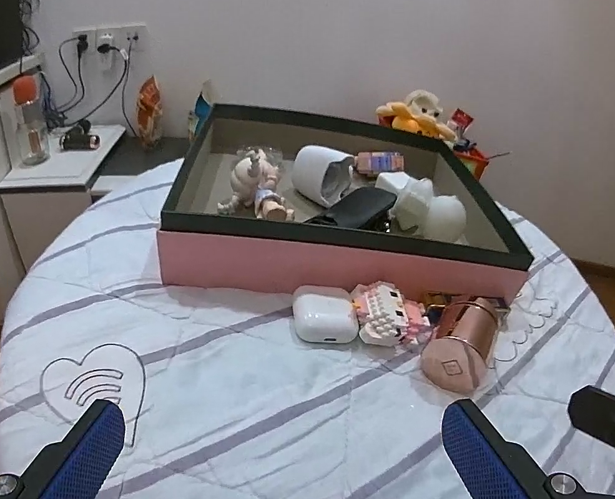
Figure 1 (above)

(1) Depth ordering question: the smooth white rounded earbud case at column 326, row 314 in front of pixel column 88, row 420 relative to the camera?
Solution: No
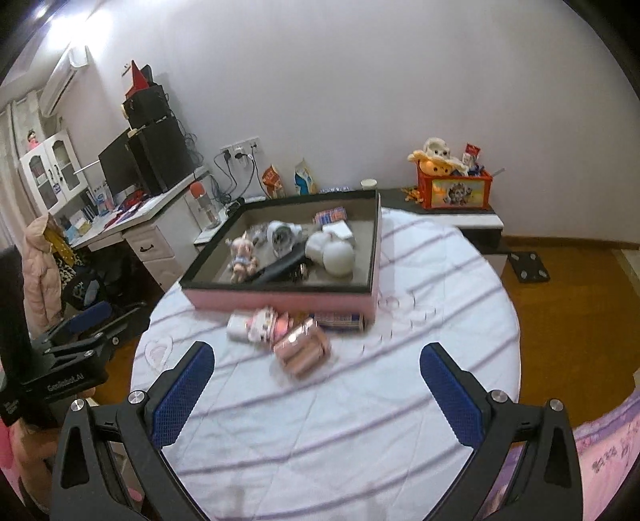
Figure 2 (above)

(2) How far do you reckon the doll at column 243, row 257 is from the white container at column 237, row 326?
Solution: About 0.128 meters
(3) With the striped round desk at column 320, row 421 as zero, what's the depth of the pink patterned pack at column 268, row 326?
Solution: About 0.075 meters
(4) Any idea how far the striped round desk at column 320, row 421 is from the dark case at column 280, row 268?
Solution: About 0.216 meters
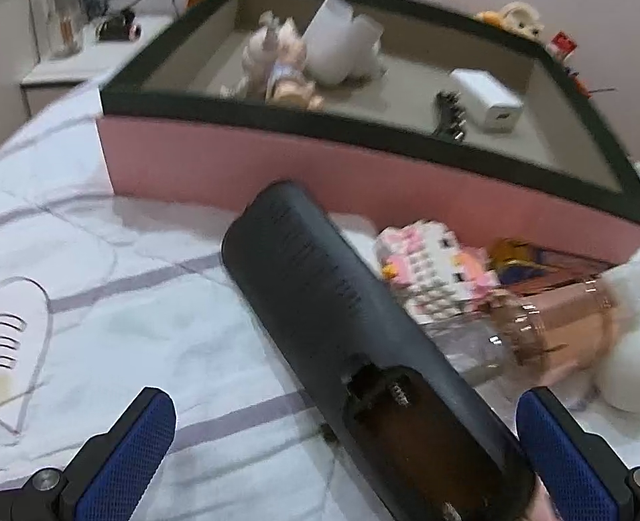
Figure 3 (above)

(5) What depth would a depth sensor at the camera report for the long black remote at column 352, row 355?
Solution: About 0.123 meters
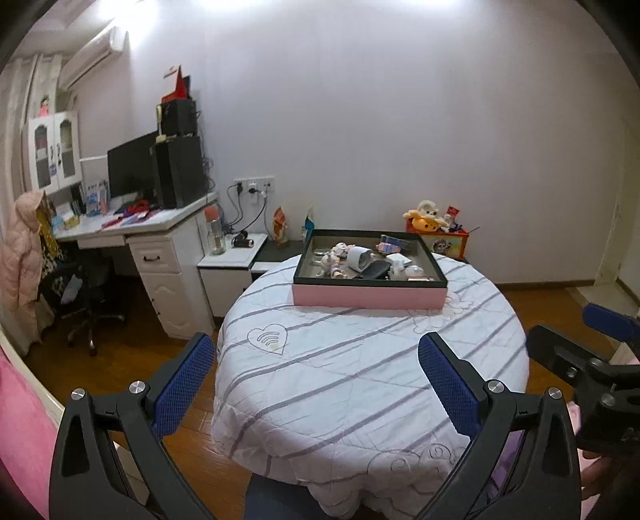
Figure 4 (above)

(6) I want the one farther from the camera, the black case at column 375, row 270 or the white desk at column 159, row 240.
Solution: The white desk
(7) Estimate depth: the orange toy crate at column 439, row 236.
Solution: About 1.179 meters
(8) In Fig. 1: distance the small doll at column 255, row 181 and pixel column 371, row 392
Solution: About 0.194 meters
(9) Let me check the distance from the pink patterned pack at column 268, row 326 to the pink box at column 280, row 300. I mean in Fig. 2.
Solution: About 0.035 meters
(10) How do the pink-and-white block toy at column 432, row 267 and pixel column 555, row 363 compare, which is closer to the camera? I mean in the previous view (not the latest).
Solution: Pixel column 555, row 363
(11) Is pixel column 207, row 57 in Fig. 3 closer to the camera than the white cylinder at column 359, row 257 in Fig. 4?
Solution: Yes
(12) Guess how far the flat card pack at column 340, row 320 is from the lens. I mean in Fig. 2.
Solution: About 0.275 meters
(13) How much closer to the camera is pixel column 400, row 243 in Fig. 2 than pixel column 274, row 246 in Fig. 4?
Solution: 1.057 meters
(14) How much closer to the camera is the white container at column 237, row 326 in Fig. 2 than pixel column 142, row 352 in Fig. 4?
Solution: 0.862 meters
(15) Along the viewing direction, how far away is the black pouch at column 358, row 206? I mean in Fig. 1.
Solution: About 0.345 meters
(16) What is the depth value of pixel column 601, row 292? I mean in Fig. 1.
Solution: About 1.787 meters
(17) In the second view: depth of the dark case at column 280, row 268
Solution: About 0.355 meters
